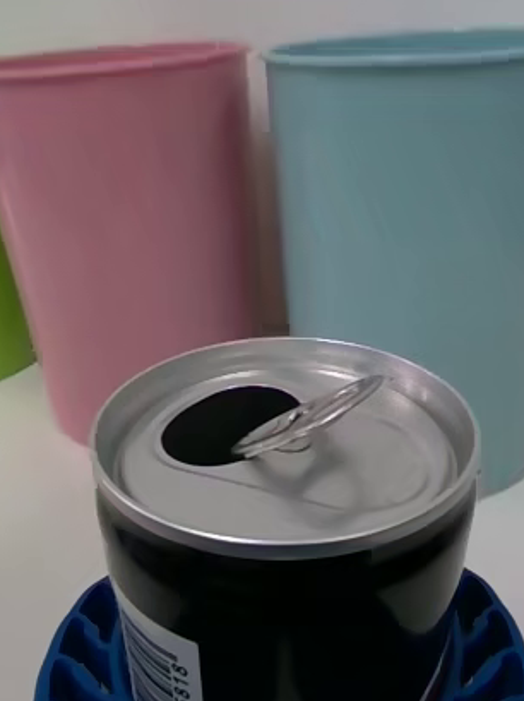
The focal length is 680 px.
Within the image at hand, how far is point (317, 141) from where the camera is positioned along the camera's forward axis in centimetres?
28.8

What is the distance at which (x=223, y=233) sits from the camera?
381 mm

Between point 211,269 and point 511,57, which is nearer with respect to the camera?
point 511,57

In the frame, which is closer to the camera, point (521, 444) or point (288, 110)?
point (288, 110)

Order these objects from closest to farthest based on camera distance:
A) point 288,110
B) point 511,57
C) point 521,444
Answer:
point 511,57 < point 288,110 < point 521,444

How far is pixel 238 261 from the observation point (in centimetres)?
40.0

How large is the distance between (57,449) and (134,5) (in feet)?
1.013

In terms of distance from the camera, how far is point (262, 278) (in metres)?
0.513

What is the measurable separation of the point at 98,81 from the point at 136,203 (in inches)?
2.38

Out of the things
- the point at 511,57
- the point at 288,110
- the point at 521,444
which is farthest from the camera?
the point at 521,444

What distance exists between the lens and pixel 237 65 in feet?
1.182

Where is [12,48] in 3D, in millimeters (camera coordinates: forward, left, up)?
(524, 192, 233)

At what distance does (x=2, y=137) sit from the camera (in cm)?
33.7

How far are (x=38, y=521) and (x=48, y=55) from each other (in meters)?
0.295

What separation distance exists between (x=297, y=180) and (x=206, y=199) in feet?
0.241

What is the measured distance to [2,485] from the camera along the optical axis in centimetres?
39.2

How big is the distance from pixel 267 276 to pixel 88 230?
0.186 metres

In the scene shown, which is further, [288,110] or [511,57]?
[288,110]

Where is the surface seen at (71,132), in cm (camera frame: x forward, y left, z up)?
(32.6, 9.1, 10.4)

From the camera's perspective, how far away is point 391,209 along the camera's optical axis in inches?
11.19

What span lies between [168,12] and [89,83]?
0.185 metres

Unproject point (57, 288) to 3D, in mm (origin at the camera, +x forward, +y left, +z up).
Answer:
(374, 112, 34)

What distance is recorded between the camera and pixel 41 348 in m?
0.414
